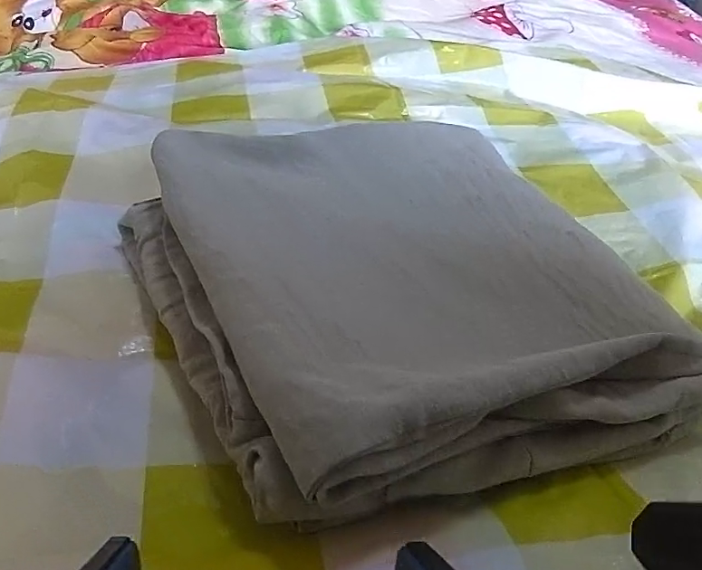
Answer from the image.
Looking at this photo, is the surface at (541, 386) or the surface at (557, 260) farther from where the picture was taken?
surface at (557, 260)

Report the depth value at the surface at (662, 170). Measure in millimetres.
431

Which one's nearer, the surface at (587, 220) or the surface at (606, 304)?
surface at (606, 304)

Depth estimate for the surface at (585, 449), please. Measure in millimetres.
212

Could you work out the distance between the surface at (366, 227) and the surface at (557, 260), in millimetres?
85

